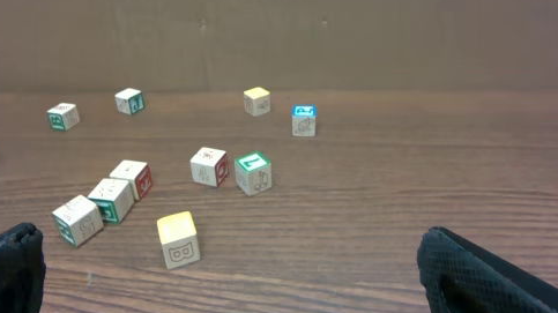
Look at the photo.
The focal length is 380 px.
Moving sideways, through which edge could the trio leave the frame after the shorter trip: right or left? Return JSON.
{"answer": "left"}
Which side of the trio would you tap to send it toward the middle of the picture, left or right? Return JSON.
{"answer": "left"}
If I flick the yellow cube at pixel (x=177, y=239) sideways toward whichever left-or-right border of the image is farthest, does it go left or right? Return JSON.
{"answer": "right"}
